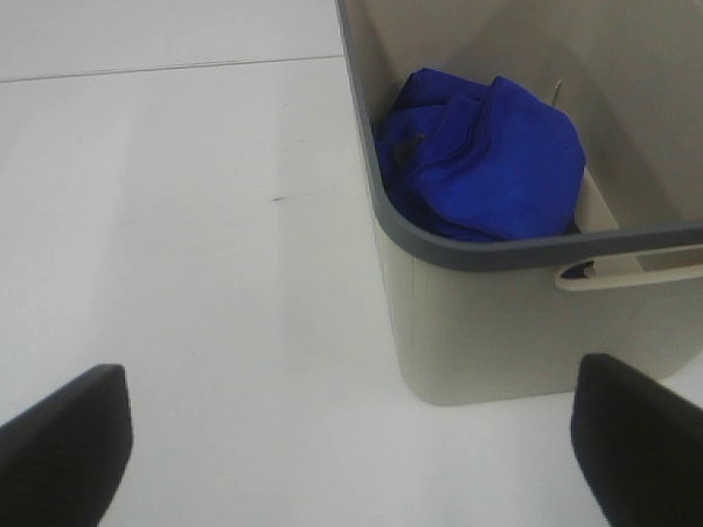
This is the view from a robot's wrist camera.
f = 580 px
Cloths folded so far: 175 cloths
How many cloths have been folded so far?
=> So far, 175 cloths have been folded.
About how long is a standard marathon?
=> A standard marathon is about 42.2 kilometres long.
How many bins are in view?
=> One bin
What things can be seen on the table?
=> A beige bin with crumpled blue cloth inside
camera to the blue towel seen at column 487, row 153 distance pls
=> 48.1 centimetres
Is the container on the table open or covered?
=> It is open at the top.
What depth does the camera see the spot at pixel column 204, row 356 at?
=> 47.5 centimetres
